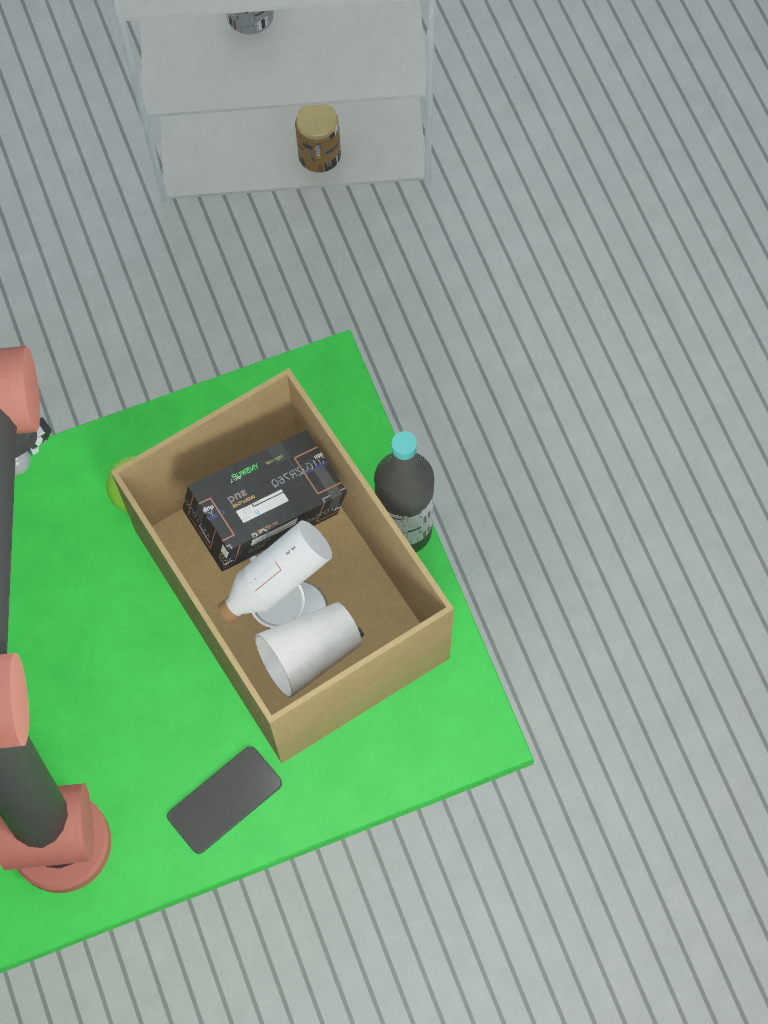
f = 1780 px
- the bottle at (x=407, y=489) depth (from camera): 2.20 meters
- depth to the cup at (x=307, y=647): 2.18 meters
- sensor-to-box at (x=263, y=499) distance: 2.22 meters
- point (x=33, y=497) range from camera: 2.43 meters
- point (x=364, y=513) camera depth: 2.29 meters
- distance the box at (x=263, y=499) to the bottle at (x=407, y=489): 0.18 meters
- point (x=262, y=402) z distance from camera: 2.28 meters
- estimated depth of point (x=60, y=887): 2.21 meters
